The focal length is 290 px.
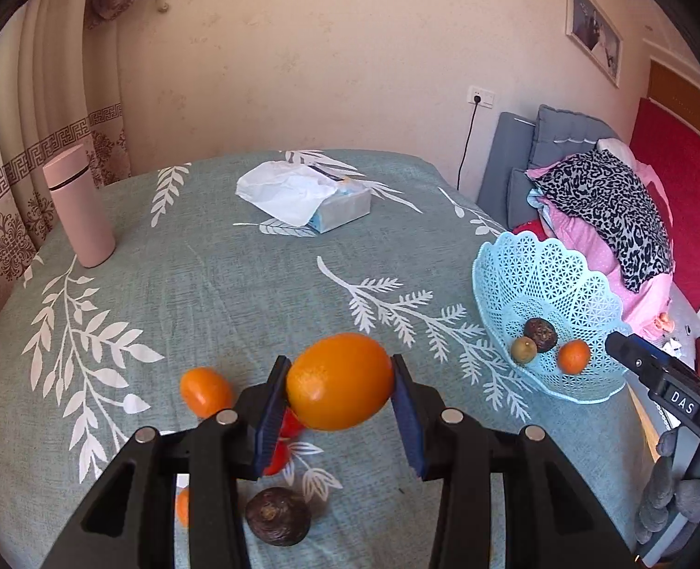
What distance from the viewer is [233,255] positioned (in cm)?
30.9

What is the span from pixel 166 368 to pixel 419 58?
52.01 inches

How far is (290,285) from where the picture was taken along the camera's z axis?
0.29 m

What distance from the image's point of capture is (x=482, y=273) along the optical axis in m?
0.28

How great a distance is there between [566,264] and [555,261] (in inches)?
0.69

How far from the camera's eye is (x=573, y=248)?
1.02m

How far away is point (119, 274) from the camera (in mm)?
265

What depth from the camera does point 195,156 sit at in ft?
2.90

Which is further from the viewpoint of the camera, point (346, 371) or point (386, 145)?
point (386, 145)

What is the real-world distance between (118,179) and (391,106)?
43.93 inches

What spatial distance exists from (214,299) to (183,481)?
177mm

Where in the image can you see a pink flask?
(79, 211)

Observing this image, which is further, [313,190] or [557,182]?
[557,182]

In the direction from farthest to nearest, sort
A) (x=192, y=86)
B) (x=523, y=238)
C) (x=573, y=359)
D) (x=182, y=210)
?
(x=192, y=86), (x=182, y=210), (x=523, y=238), (x=573, y=359)

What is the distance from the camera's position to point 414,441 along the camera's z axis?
7.1 centimetres

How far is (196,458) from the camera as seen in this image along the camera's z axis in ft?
0.17

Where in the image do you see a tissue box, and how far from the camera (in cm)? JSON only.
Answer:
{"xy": [315, 199], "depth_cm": 32.2}

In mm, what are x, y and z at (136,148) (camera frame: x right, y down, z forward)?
(-788, -515, 751)

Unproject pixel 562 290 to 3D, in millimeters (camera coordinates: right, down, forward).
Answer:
(272, 7, 291)

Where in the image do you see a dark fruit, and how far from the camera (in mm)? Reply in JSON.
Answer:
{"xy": [278, 516], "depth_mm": 120}
